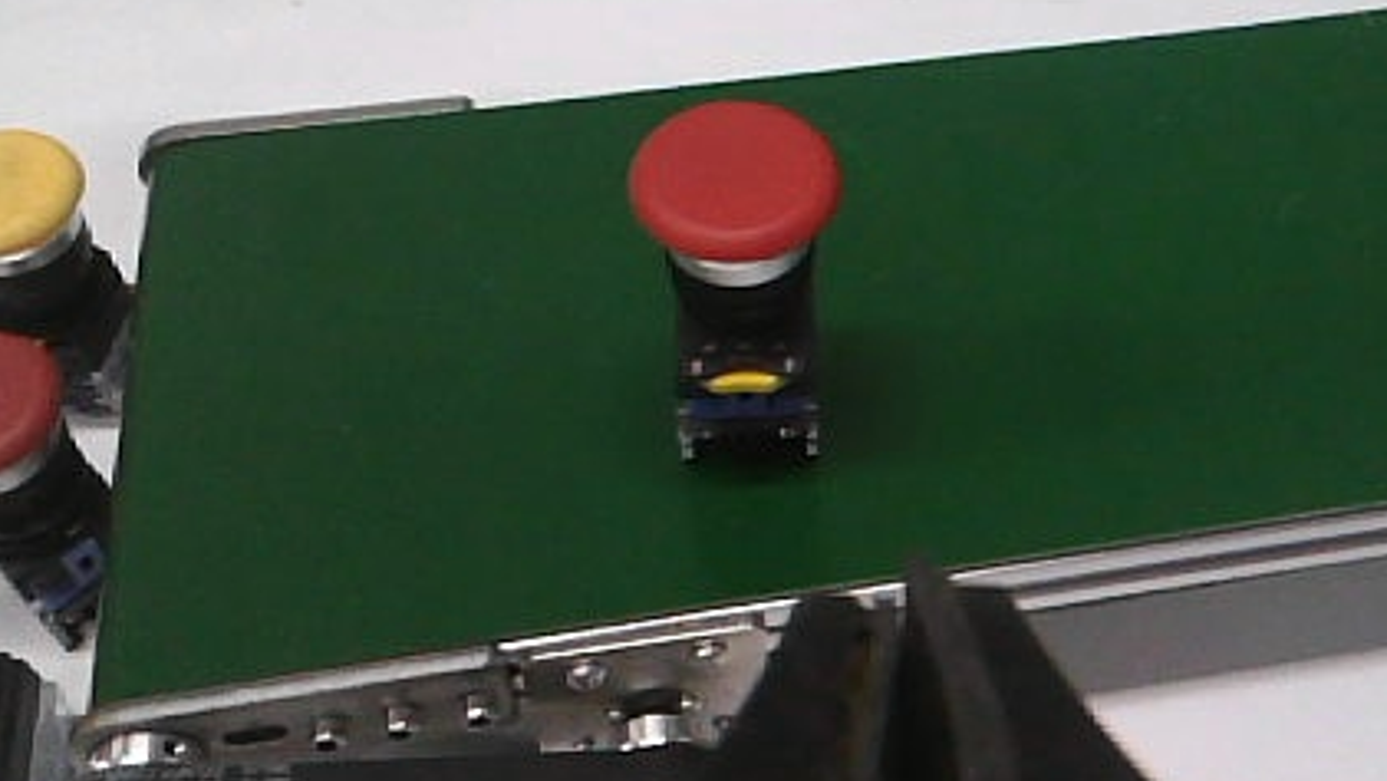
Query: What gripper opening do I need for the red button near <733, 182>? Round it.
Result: Around 0.04 m across.
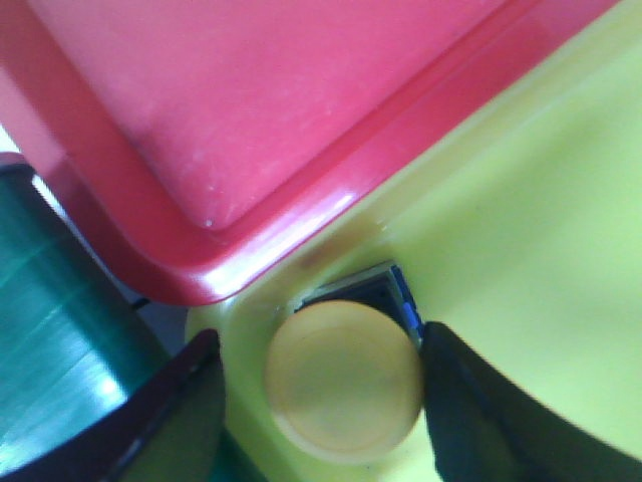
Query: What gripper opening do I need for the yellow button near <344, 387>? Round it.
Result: Around 0.04 m across.
